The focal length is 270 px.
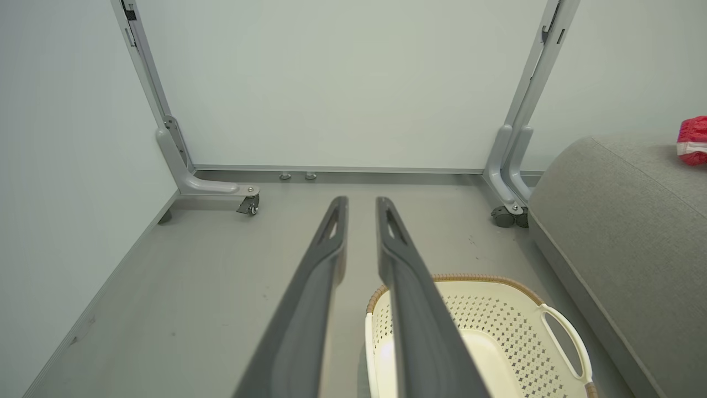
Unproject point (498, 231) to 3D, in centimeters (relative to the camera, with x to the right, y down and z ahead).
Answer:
(41.6, 11.7, 77.5)

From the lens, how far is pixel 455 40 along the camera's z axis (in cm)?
66.2

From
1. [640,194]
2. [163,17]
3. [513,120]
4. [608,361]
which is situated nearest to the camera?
[640,194]

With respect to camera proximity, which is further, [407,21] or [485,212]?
[485,212]

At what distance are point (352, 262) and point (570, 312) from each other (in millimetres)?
502

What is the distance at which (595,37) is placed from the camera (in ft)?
2.174

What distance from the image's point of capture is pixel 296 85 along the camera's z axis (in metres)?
0.708

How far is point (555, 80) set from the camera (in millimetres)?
731

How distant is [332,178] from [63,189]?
26.23 inches

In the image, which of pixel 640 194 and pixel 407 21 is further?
pixel 407 21

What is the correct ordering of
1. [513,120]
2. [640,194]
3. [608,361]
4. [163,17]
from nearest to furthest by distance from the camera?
[640,194]
[608,361]
[163,17]
[513,120]

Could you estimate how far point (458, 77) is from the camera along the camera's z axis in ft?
2.354

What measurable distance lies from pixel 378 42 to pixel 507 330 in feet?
2.230

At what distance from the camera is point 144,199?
1.970ft

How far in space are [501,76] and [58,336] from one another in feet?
3.527

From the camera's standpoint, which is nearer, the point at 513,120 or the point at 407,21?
the point at 407,21

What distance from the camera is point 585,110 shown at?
30.88 inches

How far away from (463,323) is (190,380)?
51.2 centimetres

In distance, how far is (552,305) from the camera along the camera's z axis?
1.946 ft

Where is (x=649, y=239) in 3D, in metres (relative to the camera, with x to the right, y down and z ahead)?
(0.458, 0.076, 0.395)

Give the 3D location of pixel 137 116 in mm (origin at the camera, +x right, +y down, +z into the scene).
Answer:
(-467, -160, 565)

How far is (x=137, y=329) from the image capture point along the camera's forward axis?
52.0 cm

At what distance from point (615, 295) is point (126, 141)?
0.965 m
